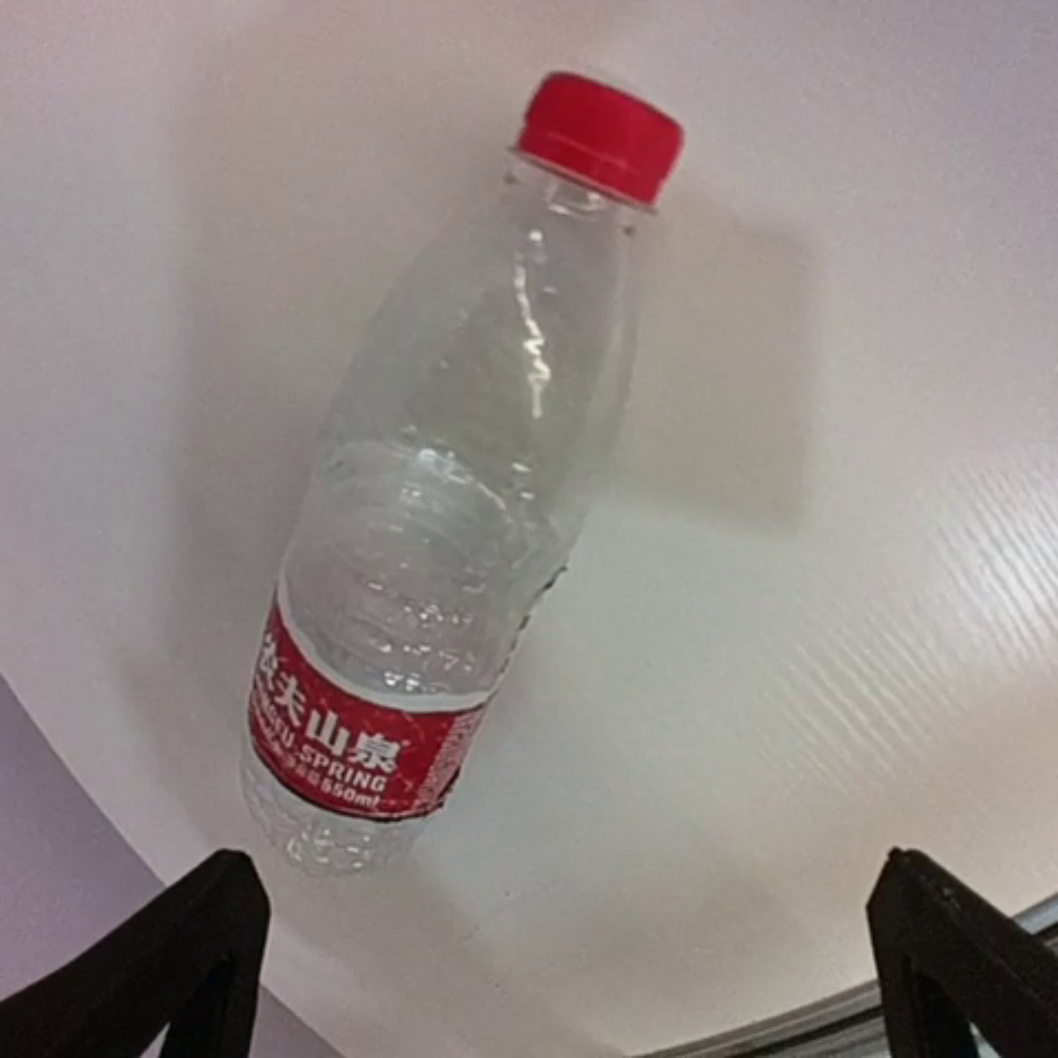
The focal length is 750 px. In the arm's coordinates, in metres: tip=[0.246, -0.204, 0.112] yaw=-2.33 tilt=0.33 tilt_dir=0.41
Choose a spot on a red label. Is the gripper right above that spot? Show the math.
Red label: at (361, 758)
Where the gripper would land: (695, 594)
Gap right in the picture ≈ -0.072 m
Gap up in the picture ≈ -0.033 m
Picture right, in the arm's axes = (cos(yaw), sin(yaw)) = (cos(-2.33), sin(-2.33)) = (-0.688, -0.725)
Picture up, in the arm's axes = (-sin(yaw), cos(yaw)) = (0.725, -0.688)
Move = gap right × picture right + gap up × picture up = -0.072 × (-0.688, -0.725) + (-0.033) × (0.725, -0.688) = (0.026, 0.075) m
Target = tip + move = (0.246, -0.204) + (0.026, 0.075) = (0.272, -0.129) m
Length of the move = √(0.026² + 0.075²) = 0.079 m
Lined up (within 0.02 m)? 0.079 ≥ 0.02, so no
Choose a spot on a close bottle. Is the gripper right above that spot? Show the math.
Close bottle: at (478, 405)
Where the gripper would land: (695, 594)
Gap right in the picture ≈ -0.050 m
Gap up in the picture ≈ 0.051 m
Picture right, in the arm's axes = (cos(yaw), sin(yaw)) = (cos(-2.33), sin(-2.33)) = (-0.688, -0.725)
Picture up, in the arm's axes = (-sin(yaw), cos(yaw)) = (0.725, -0.688)
Move = gap right × picture right + gap up × picture up = -0.050 × (-0.688, -0.725) + 0.051 × (0.725, -0.688) = (0.071, 0.001) m
Target = tip + move = (0.246, -0.204) + (0.071, 0.001) = (0.317, -0.203) m
Length of the move = √(0.071² + 0.001²) = 0.071 m
Lined up (within 0.02 m)? 0.071 ≥ 0.02, so no
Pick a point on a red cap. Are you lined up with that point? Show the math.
Red cap: at (593, 131)
Where the gripper would land: (695, 594)
Gap right in the picture ≈ -0.016 m
Gap up in the picture ≈ 0.109 m
Picture right, in the arm's axes = (cos(yaw), sin(yaw)) = (cos(-2.33), sin(-2.33)) = (-0.688, -0.725)
Picture up, in the arm's axes = (-sin(yaw), cos(yaw)) = (0.725, -0.688)
Move = gap right × picture right + gap up × picture up = -0.016 × (-0.688, -0.725) + 0.109 × (0.725, -0.688) = (0.090, -0.063) m
Target = tip + move = (0.246, -0.204) + (0.090, -0.063) = (0.336, -0.267) m
Length of the move = √(0.090² + (-0.063)²) = 0.110 m
Lined up (within 0.02 m)? 0.110 ≥ 0.02, so no
